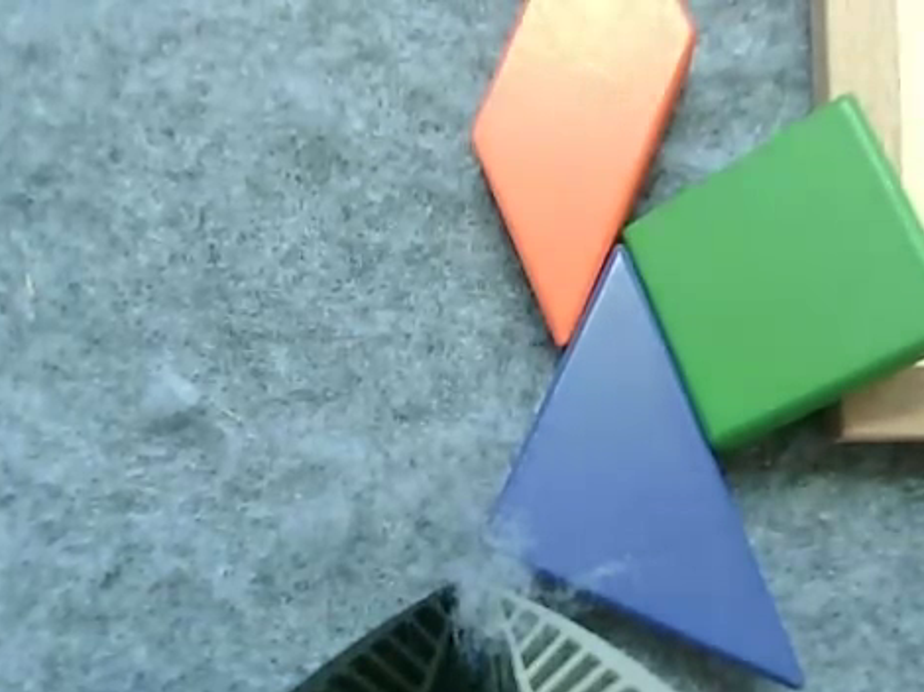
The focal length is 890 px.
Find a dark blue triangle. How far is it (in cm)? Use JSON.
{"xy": [639, 514], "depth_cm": 12.0}
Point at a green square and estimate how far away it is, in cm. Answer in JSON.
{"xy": [787, 266], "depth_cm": 11.6}
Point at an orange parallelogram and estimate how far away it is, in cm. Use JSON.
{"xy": [580, 128], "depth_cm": 12.6}
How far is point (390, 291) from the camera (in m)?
0.136
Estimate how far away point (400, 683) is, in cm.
10.8
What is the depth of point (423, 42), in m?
0.137
